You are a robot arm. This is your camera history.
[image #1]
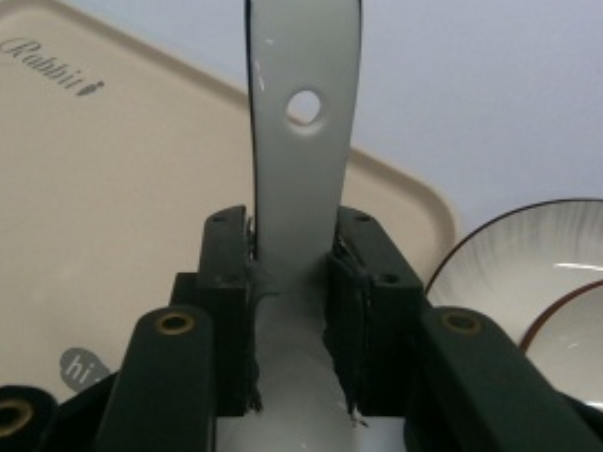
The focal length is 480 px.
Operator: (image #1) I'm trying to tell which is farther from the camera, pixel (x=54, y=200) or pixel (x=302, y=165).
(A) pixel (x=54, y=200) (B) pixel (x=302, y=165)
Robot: (A)
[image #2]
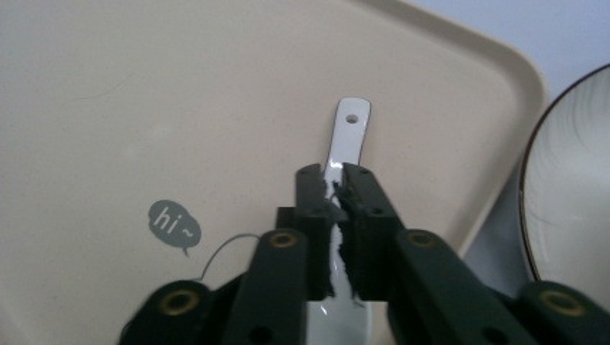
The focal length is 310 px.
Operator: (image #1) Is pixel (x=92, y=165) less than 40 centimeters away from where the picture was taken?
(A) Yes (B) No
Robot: (A)
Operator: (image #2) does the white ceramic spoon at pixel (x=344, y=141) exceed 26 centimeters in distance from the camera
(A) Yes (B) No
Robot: (B)
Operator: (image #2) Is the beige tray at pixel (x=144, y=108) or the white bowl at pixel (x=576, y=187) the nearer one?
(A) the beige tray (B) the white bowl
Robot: (B)
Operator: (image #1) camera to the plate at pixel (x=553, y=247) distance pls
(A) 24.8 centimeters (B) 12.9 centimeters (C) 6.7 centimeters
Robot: (A)
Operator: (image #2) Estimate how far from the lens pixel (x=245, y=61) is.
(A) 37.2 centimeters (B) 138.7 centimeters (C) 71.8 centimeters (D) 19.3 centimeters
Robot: (D)
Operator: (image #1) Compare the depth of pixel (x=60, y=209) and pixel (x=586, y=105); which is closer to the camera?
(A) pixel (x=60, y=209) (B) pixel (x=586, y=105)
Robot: (A)
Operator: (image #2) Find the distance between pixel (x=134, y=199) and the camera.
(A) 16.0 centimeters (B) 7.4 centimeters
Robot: (A)
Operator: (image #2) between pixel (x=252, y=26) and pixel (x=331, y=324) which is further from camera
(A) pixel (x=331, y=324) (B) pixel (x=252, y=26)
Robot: (B)
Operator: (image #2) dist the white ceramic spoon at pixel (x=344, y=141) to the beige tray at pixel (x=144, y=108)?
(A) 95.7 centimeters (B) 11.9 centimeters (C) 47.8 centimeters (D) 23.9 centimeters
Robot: (B)
